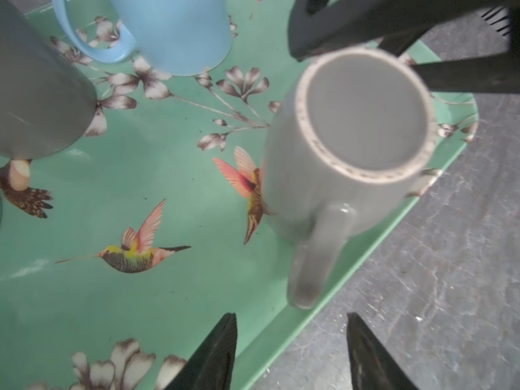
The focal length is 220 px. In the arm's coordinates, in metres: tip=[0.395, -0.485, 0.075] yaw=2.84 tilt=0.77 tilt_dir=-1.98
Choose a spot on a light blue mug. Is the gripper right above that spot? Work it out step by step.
Light blue mug: at (181, 33)
Where the gripper would land: (280, 303)
Error right in the image ~ -0.078 m
Error up in the image ~ 0.177 m
Image right, in the arm's axes = (cos(yaw), sin(yaw)) = (cos(2.84), sin(2.84)) = (-0.955, 0.297)
Image up, in the arm's axes = (-sin(yaw), cos(yaw)) = (-0.297, -0.955)
Move = error right * image right + error up * image up = -0.078 * (-0.955, 0.297) + 0.177 * (-0.297, -0.955) = (0.022, -0.192) m
Target = tip + move = (0.395, -0.485) + (0.022, -0.192) = (0.417, -0.677) m
Length of the move = sqrt(0.022**2 + (-0.192)**2) = 0.193 m
Lined up (within 0.02 m)? 0.193 >= 0.02, so no
